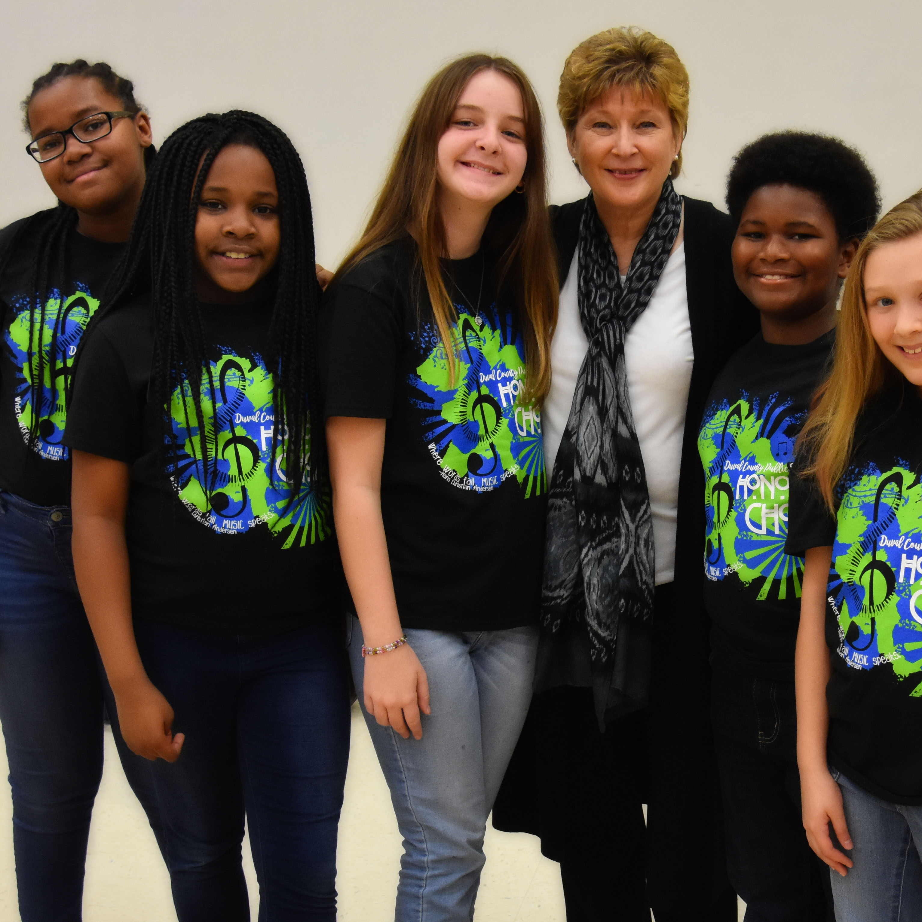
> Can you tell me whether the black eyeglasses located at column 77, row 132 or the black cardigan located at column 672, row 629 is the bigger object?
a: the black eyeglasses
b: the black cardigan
b
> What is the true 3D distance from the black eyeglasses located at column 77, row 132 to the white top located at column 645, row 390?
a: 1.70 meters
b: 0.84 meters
b
